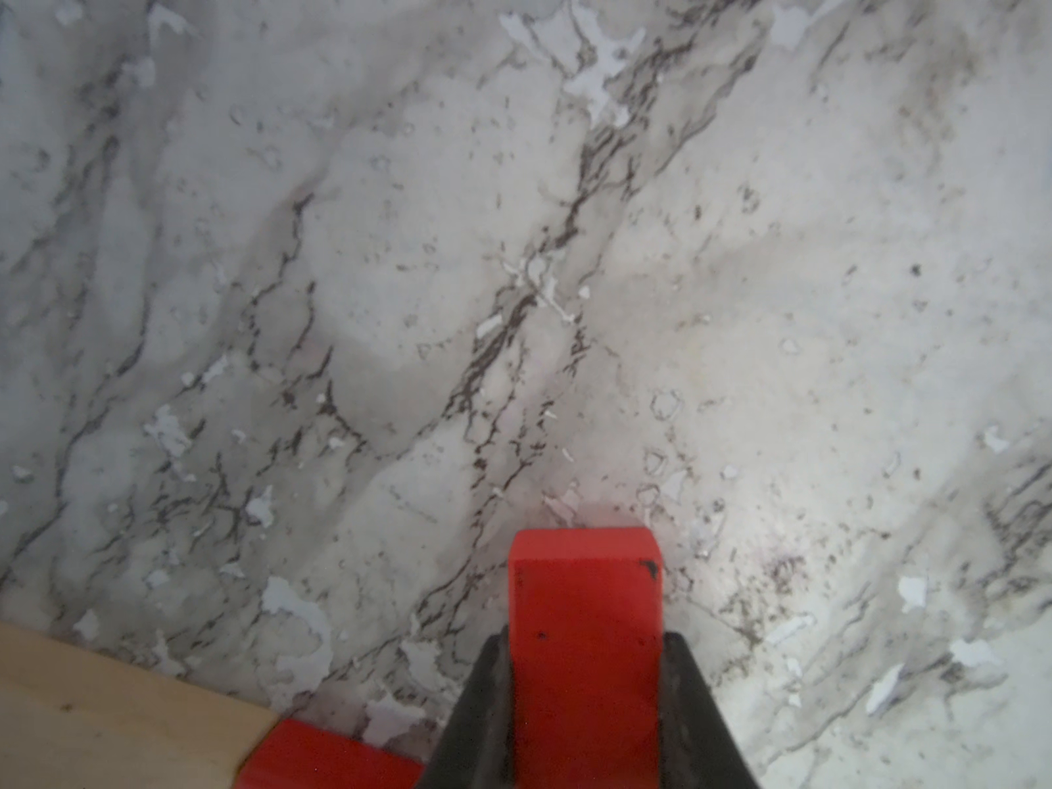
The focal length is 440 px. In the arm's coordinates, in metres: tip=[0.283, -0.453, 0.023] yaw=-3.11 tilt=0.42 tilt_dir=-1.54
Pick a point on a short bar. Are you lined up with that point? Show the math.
Short bar: at (584, 616)
Where the gripper would land: (572, 652)
Gap right in the image ≈ 0.002 m
Gap up in the image ≈ 0.015 m
Image right, in the arm's axes = (cos(yaw), sin(yaw)) = (cos(-3.11), sin(-3.11)) = (-1.000, -0.032)
Image up, in the arm's axes = (-sin(yaw), cos(yaw)) = (0.032, -1.000)
Move = gap right · image right + gap up · image up = 0.002 · (-1.000, -0.032) + 0.015 · (0.032, -1.000) = (-0.002, -0.015) m
Goal = tip + move = (0.283, -0.453) + (-0.002, -0.015) = (0.281, -0.468) m
Distance to move = √((-0.002)² + (-0.015)²) = 0.015 m
Lined up (within 0.02 m)? 0.015 < 0.02, so yes
